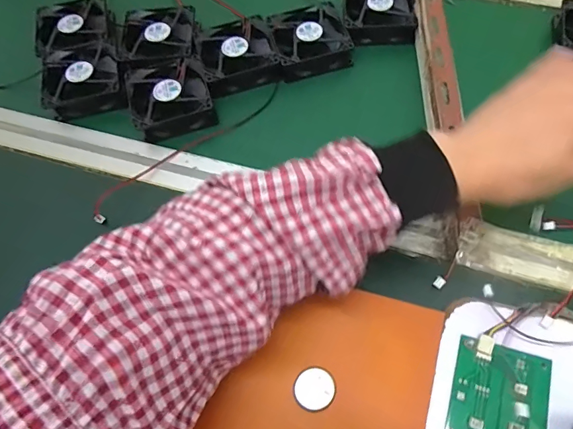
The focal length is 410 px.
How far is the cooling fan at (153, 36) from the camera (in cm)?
46.7
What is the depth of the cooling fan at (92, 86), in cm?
45.0
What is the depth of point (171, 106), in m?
0.421
